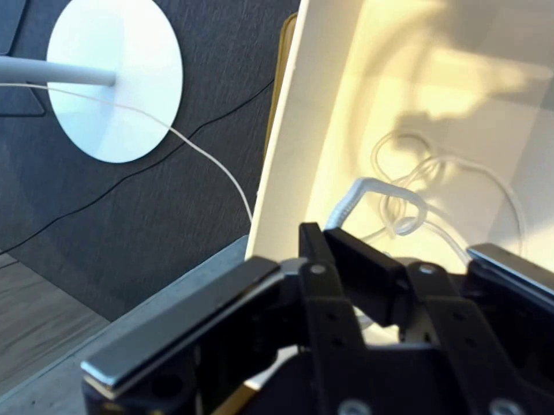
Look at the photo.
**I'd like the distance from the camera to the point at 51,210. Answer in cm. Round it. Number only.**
163

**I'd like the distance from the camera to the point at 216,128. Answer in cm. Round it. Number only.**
132

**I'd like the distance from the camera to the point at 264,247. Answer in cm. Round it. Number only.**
39

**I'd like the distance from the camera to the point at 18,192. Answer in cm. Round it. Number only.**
168

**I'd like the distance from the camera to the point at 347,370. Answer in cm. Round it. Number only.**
8

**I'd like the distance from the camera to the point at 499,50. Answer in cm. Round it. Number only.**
41

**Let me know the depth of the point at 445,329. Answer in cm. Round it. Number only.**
9

